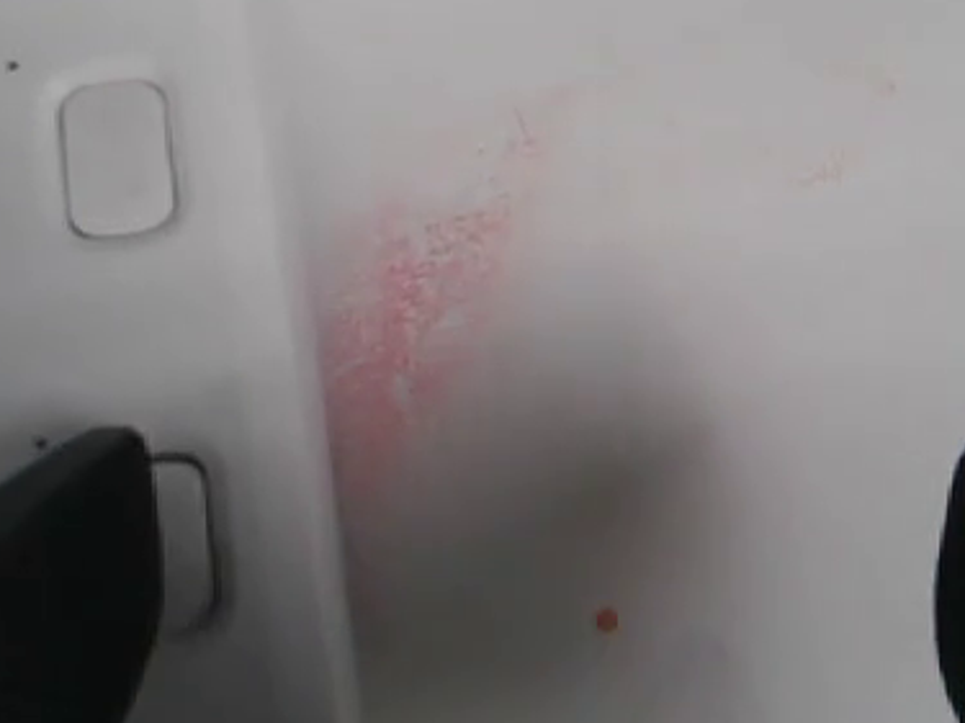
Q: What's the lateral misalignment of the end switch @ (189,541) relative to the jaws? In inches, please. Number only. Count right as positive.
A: -1.3
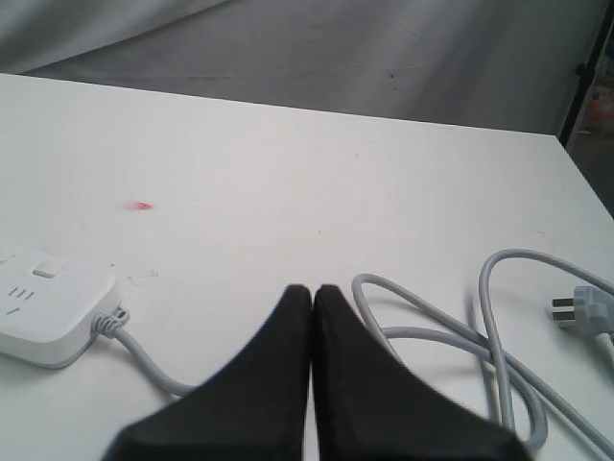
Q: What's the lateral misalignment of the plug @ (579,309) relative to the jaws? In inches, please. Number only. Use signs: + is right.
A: 8.0
